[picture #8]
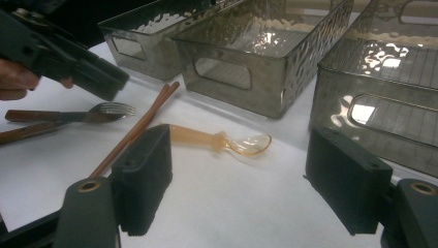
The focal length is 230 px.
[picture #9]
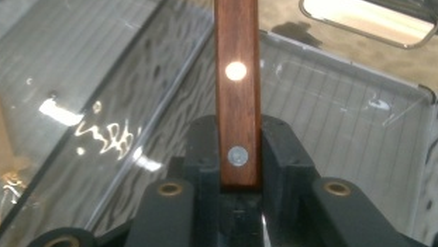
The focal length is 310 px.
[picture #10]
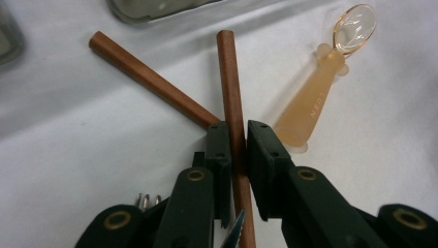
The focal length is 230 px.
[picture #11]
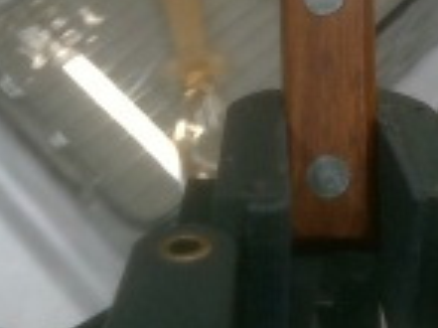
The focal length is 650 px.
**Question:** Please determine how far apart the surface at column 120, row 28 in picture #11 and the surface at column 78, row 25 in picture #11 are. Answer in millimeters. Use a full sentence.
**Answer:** The distance of the surface at column 120, row 28 in picture #11 from the surface at column 78, row 25 in picture #11 is about 18 millimeters.

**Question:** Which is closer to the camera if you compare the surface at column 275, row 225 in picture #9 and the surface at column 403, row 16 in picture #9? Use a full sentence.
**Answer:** Depth-wise, of the surface at column 275, row 225 in picture #9 and the surface at column 403, row 16 in picture #9, the nearer is the surface at column 275, row 225 in picture #9.

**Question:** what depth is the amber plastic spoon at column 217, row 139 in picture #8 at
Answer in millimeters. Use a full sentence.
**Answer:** Along the camera's viewing axis, the amber plastic spoon at column 217, row 139 in picture #8 is 239 millimeters out.

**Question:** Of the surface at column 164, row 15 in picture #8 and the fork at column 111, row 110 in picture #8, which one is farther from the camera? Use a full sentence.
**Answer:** Comparing the surface at column 164, row 15 in picture #8 and the fork at column 111, row 110 in picture #8, the more distant object is the surface at column 164, row 15 in picture #8.

